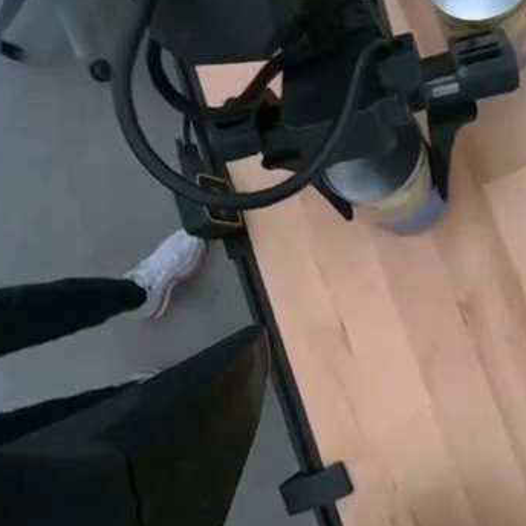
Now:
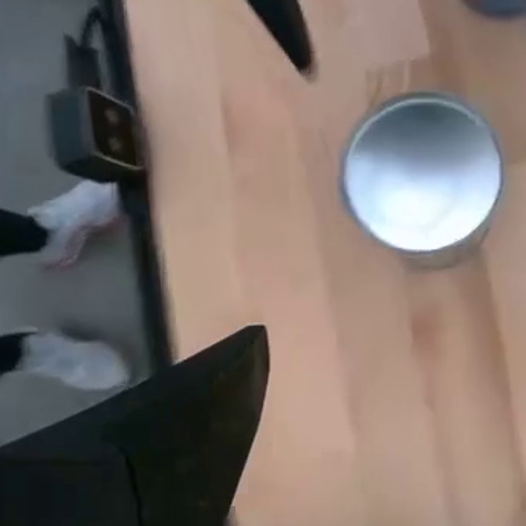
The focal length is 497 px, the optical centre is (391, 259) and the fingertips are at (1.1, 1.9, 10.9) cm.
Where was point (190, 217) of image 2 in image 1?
[279, 252]
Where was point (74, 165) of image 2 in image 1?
[196, 231]
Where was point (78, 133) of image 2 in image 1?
[198, 208]
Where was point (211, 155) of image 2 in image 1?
[289, 205]
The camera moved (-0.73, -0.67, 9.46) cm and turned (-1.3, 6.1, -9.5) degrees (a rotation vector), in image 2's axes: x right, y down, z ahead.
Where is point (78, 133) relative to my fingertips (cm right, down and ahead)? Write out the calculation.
Same point in image 1: (198, 208)
Lens distortion: small
With the camera's turn undone = (198, 208) rotated by (1.3, -6.1, 9.5) degrees = (147, 157)
Shift in x = 147 - 78 = 69 px
Pixels from centre = 147 - 391 = -244 px
Depth = (focal length * move right - pixels from centre * move ahead) / shift = (497 * (-0.73) - (-244) * 9.46) / 69 = (-362.81 - (-2308.24)) / 69 = 1945.43 / 69 = 28.2 cm
Right of the camera ~ -17.9 cm
Down from the camera ~ -7.3 cm
From the fingertips = (right, down, depth) - fingertips = (-17.9, -7.3, 28.2) - (1.1, 1.9, 10.9) = (-19.0, -9.2, 17.3) cm
Between the fingers? no
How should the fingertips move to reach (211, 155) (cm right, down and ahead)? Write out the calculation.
Same point in image 1: (289, 205)
Lens distortion: small
With the camera's turn undone = (289, 205) rotated by (1.3, -6.1, 9.5) degrees = (244, 171)
Shift in x = 244 - 211 = 33 px
Pixels from centre = 244 - 391 = -147 px
Depth = (focal length * move right - pixels from centre * move ahead) / shift = (497 * (-0.73) - (-147) * 9.46) / 33 = (-362.81 - (-1390.62)) / 33 = 1027.81 / 33 = 31.1 cm
Right of the camera = (x - centre x) * depth / focal length = (211 - 391) * 31.1 / 497 = -11.3 cm
Down from the camera = (y - centre y) * depth / focal length = (155 - 259) * 31.1 / 497 = -6.5 cm
From the fingertips = (right, down, depth) - fingertips = (-11.3, -6.5, 31.1) - (1.1, 1.9, 10.9) = (-12.4, -8.4, 20.2) cm
Between the fingers? no
